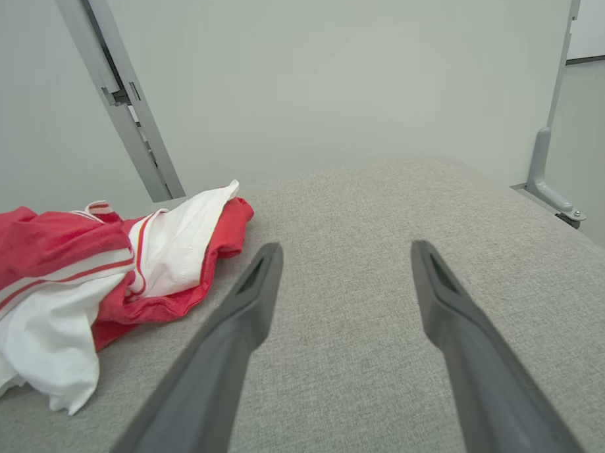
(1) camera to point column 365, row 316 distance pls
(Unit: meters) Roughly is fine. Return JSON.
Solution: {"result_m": 0.24}
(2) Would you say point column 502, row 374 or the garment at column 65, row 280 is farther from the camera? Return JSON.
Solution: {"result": "garment at column 65, row 280"}
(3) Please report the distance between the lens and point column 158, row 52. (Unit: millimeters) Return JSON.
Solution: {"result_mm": 640}
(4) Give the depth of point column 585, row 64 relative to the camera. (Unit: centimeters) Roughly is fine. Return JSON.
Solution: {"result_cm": 269}
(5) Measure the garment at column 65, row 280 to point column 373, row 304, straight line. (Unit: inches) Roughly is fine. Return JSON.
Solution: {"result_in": 9}
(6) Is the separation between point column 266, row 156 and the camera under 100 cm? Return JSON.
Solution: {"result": true}
